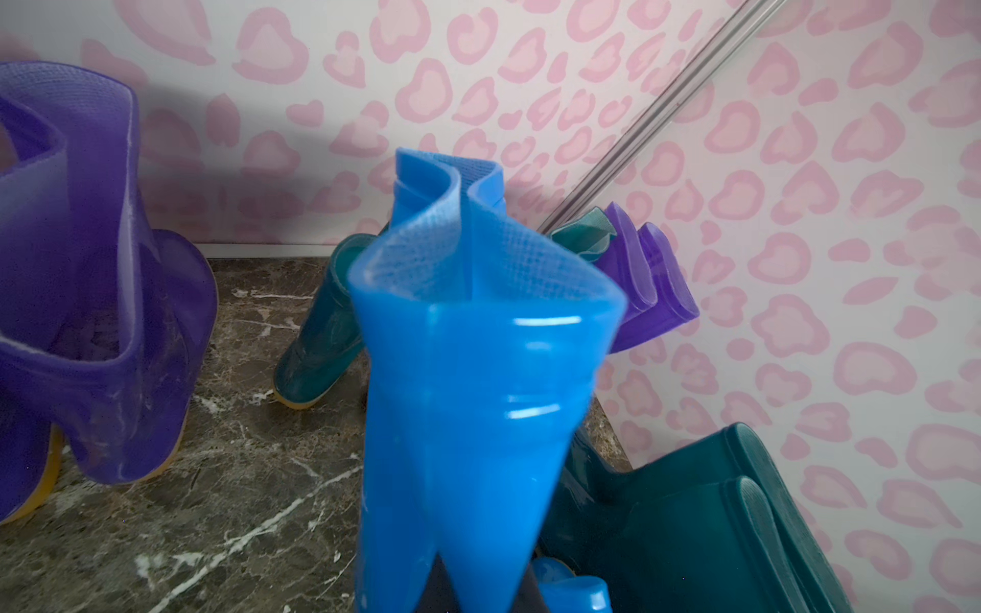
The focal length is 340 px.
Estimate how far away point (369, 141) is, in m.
0.43
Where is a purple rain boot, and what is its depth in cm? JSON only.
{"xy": [127, 292], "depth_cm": 13.5}
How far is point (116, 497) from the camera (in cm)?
28.7
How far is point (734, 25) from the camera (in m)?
0.50
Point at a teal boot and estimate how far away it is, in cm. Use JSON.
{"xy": [301, 381], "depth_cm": 32.2}
